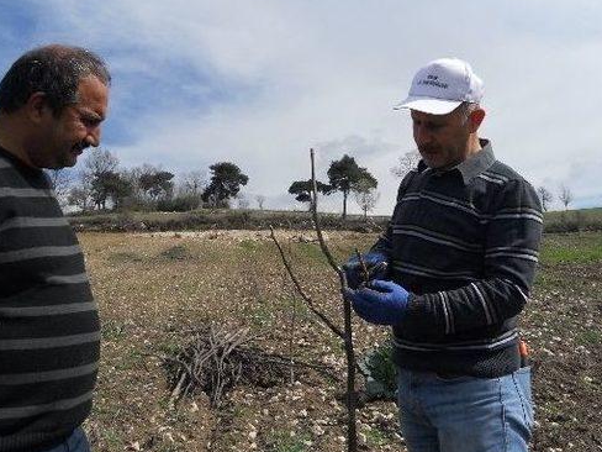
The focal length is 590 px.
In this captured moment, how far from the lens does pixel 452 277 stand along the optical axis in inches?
79.6

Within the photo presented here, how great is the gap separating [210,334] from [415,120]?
5.48 m

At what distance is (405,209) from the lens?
224 cm

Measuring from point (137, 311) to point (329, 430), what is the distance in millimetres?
6212

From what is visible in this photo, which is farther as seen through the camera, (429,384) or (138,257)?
(138,257)

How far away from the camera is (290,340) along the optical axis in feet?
23.4

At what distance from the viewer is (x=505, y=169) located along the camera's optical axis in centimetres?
203

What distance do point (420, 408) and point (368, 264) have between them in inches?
21.6

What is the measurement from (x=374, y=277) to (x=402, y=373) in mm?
370

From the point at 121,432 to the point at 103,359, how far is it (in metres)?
2.38

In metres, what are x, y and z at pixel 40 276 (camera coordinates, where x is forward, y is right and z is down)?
(1.65, -0.74, 0.14)

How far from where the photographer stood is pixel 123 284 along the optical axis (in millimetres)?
13977

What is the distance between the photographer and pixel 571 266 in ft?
56.1

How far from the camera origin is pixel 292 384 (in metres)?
6.13

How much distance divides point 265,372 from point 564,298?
740 cm

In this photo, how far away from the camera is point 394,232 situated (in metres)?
2.29

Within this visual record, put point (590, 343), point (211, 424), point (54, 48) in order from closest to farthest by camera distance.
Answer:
1. point (54, 48)
2. point (211, 424)
3. point (590, 343)

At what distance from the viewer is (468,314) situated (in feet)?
6.11

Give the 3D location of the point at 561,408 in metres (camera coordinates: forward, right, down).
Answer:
(5.34, 2.32, 1.62)

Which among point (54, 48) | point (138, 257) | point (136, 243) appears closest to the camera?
point (54, 48)

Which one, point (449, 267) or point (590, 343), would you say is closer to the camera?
point (449, 267)

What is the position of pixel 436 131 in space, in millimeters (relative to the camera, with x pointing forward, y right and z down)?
(2077, 477, -334)

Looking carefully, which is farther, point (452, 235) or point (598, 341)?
point (598, 341)
